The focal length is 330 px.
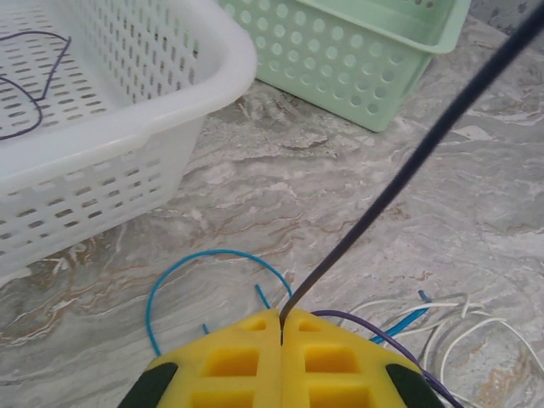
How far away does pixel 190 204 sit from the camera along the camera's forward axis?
0.701ft

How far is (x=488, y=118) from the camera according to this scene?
318 mm

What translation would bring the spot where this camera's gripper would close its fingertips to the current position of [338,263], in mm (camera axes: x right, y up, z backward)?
(37, -1, -111)

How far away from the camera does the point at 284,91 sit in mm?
294

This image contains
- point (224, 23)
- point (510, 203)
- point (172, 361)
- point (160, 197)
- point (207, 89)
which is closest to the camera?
point (172, 361)

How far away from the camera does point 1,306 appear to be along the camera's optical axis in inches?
6.42

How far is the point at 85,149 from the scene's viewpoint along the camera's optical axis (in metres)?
0.096

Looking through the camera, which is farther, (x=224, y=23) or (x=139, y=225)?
(x=139, y=225)

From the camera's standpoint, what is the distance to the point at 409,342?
0.183m

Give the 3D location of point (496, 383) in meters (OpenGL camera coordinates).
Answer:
(0.118, -0.096, -0.177)

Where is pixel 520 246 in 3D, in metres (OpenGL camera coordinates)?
(0.172, -0.030, -0.233)

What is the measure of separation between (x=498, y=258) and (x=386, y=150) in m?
0.111

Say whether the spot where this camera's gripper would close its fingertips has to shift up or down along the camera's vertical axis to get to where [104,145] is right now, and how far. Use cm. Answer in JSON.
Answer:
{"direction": "up", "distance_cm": 5.2}

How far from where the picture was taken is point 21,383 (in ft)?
0.482

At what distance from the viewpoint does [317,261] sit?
20.4cm

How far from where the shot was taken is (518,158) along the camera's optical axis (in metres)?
0.289

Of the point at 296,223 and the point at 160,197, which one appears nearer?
the point at 160,197

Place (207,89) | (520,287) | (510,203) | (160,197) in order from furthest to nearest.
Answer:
(510,203) → (520,287) → (160,197) → (207,89)

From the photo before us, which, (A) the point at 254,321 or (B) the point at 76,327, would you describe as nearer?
(A) the point at 254,321

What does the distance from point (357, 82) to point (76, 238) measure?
0.213 metres

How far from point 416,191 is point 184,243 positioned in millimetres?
171

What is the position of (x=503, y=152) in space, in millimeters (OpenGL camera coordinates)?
(200, 46, -291)

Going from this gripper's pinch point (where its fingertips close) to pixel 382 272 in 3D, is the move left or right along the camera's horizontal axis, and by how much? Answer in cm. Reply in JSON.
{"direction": "right", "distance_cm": 6.5}

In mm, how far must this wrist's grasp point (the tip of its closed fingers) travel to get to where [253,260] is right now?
106

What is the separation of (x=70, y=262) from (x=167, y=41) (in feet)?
0.428

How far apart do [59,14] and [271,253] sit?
29.0cm

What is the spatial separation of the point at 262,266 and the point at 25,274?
0.126m
